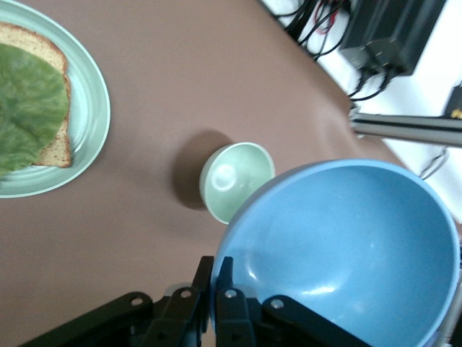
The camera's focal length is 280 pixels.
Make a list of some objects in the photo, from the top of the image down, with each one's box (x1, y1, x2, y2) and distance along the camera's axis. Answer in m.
light green plate: [0, 0, 110, 198]; 0.343 m
black power supply box: [340, 0, 445, 75]; 0.529 m
bread slice: [0, 22, 71, 168]; 0.320 m
green lettuce leaf: [0, 44, 69, 176]; 0.291 m
light green cup: [199, 142, 275, 224]; 0.483 m

